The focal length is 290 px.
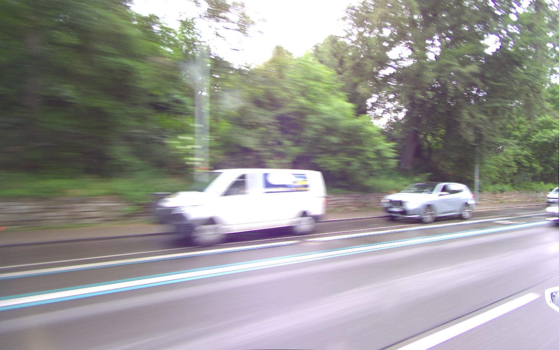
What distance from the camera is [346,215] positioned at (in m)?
12.4

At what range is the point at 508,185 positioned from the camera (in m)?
25.2

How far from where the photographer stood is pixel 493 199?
75.7 feet

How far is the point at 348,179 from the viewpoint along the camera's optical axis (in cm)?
1690

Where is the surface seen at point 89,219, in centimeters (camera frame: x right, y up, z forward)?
(-628, -133, 936)

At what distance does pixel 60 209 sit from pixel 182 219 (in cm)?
506

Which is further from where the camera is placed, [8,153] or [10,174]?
[8,153]

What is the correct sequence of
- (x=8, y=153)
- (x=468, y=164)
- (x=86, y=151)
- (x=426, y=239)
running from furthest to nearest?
1. (x=468, y=164)
2. (x=86, y=151)
3. (x=8, y=153)
4. (x=426, y=239)

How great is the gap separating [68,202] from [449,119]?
71.4 ft

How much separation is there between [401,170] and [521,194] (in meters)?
13.3

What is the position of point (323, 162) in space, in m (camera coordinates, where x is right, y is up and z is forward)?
(2.05, 0.67, 13.92)

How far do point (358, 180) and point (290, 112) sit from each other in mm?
5693

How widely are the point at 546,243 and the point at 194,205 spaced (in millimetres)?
8733

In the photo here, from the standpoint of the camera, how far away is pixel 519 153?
2502cm

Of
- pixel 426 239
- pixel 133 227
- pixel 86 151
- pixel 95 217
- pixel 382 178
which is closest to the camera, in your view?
pixel 426 239

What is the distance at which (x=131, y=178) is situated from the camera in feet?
35.6

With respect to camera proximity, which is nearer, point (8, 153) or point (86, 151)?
point (8, 153)

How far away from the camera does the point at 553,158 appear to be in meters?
25.8

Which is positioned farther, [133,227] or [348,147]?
[348,147]

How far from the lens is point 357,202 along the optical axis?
15.6 m

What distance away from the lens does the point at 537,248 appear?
21.3 feet

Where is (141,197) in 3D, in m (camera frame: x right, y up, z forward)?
(-4.96, -0.69, 10.11)

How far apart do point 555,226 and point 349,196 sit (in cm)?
801
